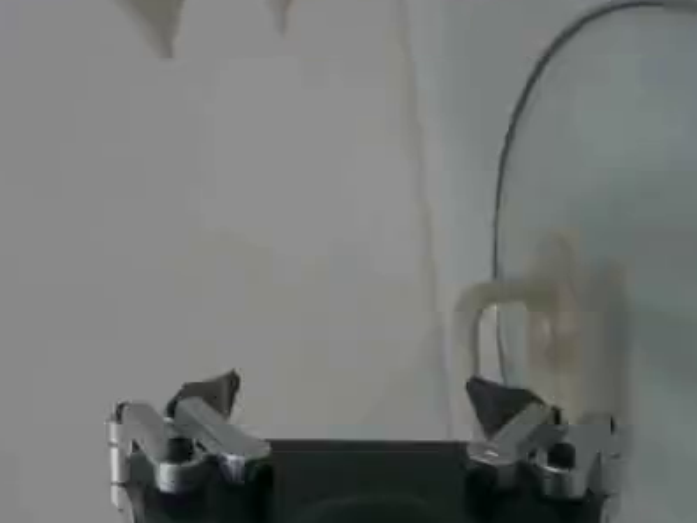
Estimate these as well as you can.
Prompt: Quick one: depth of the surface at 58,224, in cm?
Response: Maybe 55.7cm.

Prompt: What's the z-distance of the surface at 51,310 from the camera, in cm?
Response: 56.4cm or so.

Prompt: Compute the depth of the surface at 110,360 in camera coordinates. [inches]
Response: Close to 22.4in.

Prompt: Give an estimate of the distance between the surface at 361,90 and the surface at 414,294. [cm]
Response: Roughly 20.6cm in a straight line.

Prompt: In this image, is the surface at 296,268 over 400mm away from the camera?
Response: yes

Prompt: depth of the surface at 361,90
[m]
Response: I'd estimate 0.562m.

